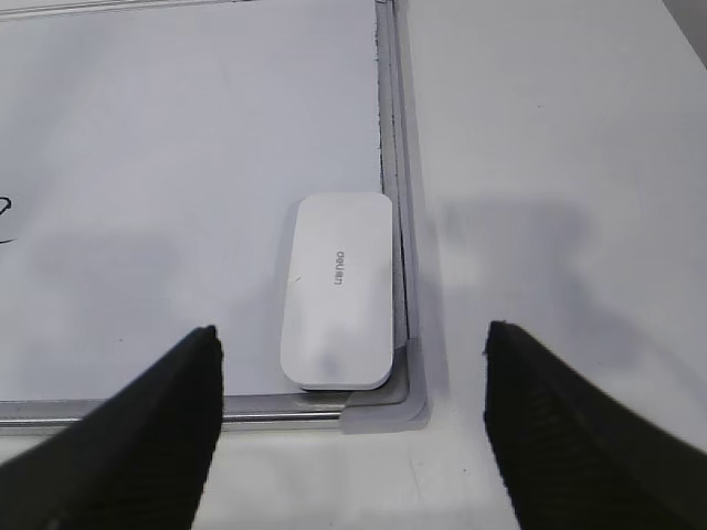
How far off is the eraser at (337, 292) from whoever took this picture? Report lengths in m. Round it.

0.31

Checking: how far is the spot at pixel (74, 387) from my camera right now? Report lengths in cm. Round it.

32

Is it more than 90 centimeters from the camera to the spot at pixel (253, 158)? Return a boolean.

false

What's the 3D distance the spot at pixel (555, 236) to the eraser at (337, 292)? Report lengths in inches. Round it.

6

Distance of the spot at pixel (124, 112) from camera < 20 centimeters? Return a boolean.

false

